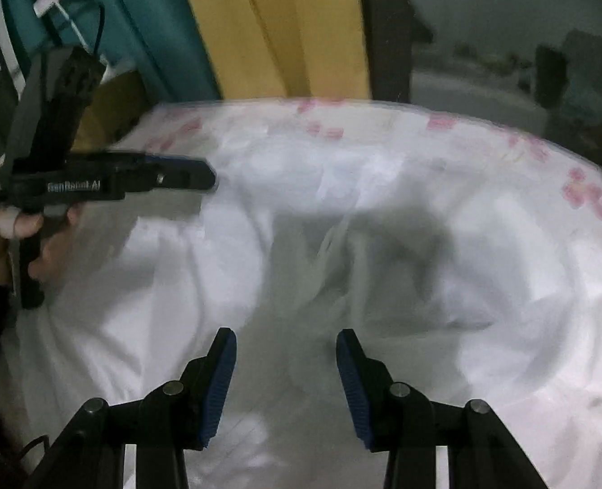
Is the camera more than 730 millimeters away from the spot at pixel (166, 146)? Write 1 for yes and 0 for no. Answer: 0
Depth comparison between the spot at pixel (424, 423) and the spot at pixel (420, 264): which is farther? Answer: Of the spot at pixel (424, 423) and the spot at pixel (420, 264), the one sitting further away is the spot at pixel (420, 264).
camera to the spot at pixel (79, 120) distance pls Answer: In this image, the depth of the spot at pixel (79, 120) is roughly 144 millimeters.
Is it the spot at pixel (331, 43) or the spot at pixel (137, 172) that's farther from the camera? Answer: For the spot at pixel (331, 43) versus the spot at pixel (137, 172), the deeper object is the spot at pixel (331, 43).
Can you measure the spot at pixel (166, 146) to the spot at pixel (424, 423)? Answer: Between the spot at pixel (166, 146) and the spot at pixel (424, 423), the distance is 448 millimeters.
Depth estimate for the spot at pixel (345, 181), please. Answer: The camera is separated from the spot at pixel (345, 181) by 236 millimeters.
